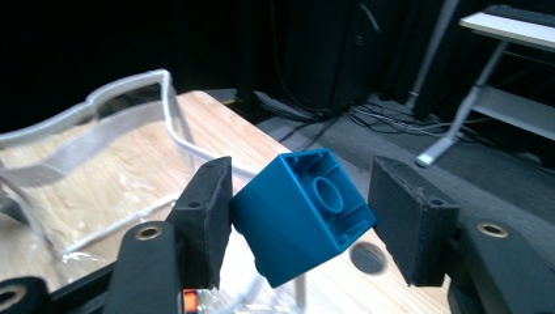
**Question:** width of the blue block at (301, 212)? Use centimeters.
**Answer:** ~3.5 cm

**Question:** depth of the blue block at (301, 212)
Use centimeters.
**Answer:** ~7.0 cm

